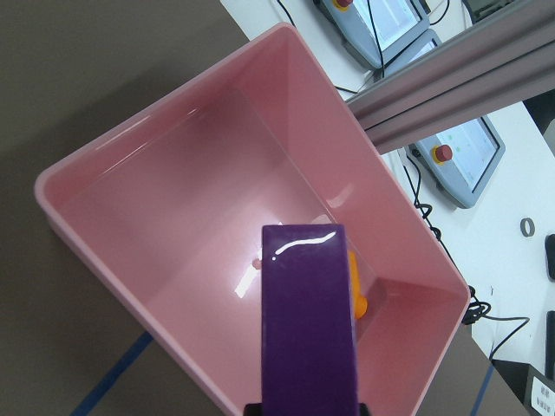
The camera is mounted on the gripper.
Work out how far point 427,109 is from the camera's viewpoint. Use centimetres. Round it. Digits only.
34

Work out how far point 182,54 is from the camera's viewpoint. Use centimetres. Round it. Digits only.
39

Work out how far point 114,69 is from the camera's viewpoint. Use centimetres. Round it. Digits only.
35

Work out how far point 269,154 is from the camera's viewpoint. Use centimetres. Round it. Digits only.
43

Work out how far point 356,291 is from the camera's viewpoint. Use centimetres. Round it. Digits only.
42

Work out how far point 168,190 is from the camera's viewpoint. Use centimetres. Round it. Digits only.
36

